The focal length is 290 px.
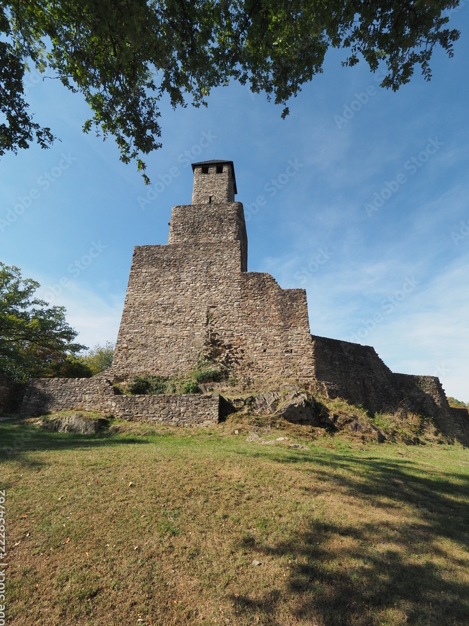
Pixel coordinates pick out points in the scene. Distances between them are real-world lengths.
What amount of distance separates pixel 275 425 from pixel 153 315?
9.51m

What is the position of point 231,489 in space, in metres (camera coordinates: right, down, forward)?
(-0.05, 3.38, 5.61)

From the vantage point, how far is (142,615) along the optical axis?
120 inches

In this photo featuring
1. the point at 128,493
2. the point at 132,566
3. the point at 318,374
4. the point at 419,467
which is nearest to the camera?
the point at 132,566

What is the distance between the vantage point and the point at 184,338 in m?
16.2

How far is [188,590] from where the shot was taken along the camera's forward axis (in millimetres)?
3361

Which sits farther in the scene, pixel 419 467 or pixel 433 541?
pixel 419 467

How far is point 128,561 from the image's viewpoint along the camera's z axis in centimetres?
375

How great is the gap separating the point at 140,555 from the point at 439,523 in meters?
4.77

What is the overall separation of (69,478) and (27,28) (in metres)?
9.43

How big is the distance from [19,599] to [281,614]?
110 inches

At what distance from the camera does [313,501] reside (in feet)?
17.4

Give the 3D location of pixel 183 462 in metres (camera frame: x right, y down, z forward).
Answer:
(-1.22, 3.58, 7.04)

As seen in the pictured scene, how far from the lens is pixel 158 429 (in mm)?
11527

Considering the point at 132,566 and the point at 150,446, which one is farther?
the point at 150,446

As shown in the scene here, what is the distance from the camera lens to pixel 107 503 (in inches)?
198

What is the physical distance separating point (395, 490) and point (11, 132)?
11655 millimetres

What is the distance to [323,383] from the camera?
46.7 ft

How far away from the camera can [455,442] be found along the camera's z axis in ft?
53.8

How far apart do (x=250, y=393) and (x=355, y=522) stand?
8690 mm

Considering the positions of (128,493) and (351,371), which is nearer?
(128,493)

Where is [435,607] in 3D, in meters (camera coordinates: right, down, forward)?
(2.14, 3.14, 3.09)

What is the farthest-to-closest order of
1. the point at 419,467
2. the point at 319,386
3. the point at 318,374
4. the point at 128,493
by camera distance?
the point at 318,374
the point at 319,386
the point at 419,467
the point at 128,493
